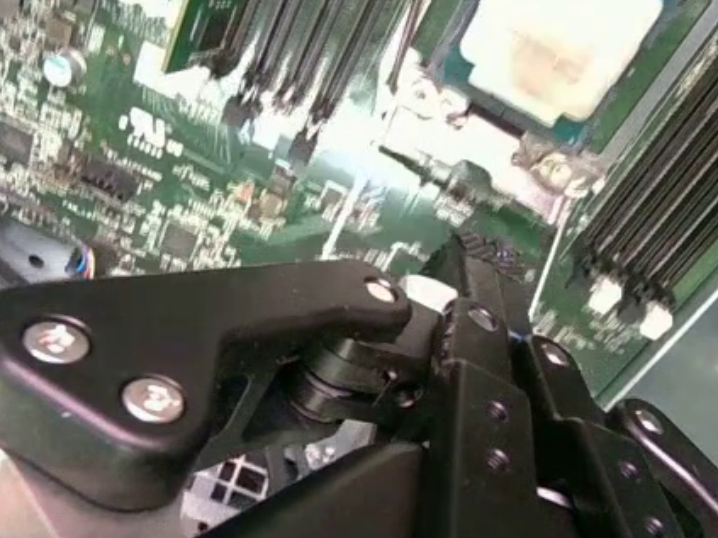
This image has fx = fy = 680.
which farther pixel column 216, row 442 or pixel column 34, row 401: pixel column 216, row 442
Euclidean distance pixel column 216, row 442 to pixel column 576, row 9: 14.5 centimetres
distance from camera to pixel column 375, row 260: 23.2 centimetres
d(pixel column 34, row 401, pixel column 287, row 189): 16.3 centimetres
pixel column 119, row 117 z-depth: 22.0 centimetres
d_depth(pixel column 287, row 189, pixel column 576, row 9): 4.8 centimetres
